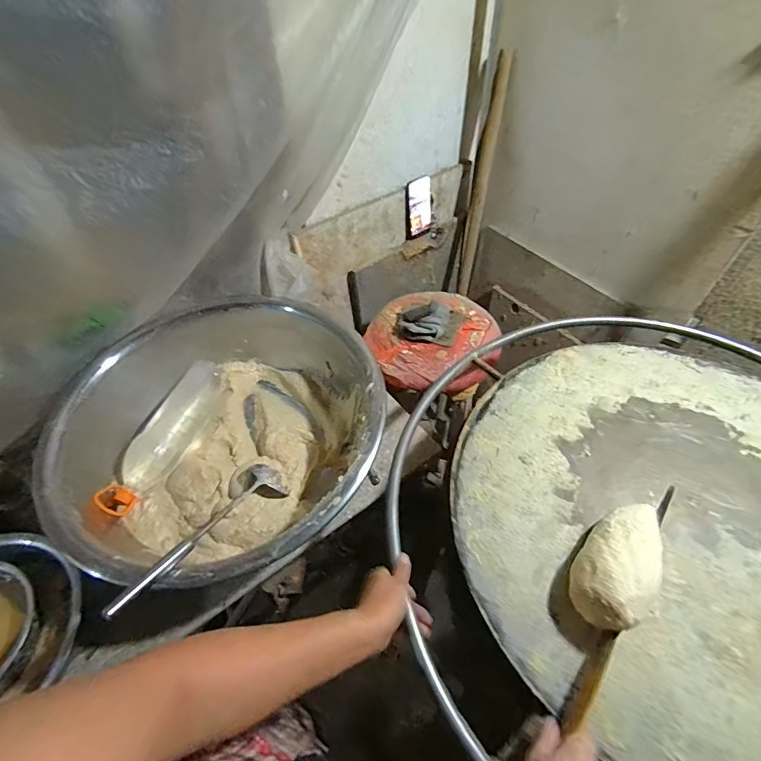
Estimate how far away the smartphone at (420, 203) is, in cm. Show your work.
Edges: (418, 177), (419, 236)
Physical size across the view ~ 16.5 cm
Size in the image = sqrt((419 - 418)**2 + (236 - 177)**2) = 59 px
Focal length ~ 420 px
Depth = focal length * physical size / size in the image = 420 * 16.5 / 59 = 117.5 cm
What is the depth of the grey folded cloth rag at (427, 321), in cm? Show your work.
Edges: (396, 322), (449, 322)
Physical size across the view ~ 12.8 cm
Size in the image = 449 - 396 = 53 px
Depth = focal length * physical size / size in the image = 420 * 12.8 / 53 = 101.4 cm
